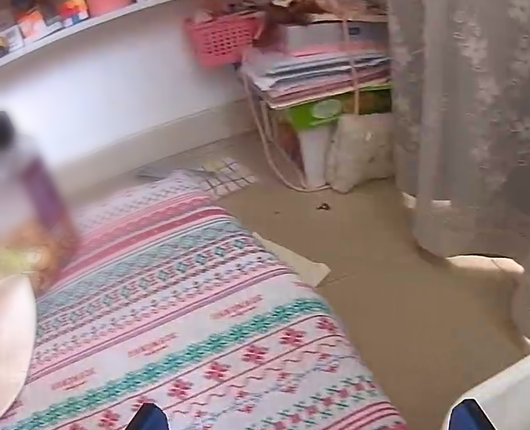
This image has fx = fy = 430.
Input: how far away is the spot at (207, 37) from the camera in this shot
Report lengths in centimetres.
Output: 89.1 centimeters
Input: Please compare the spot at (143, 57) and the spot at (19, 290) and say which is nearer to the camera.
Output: the spot at (19, 290)
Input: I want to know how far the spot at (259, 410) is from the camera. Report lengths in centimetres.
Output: 24.4 centimeters
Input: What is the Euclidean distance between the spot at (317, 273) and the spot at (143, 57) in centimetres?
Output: 72.2 centimeters
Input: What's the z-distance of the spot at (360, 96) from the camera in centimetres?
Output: 76.4 centimeters
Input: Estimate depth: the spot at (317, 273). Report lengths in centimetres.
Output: 70.9 centimeters
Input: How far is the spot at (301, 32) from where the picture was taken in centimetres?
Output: 72.8 centimeters
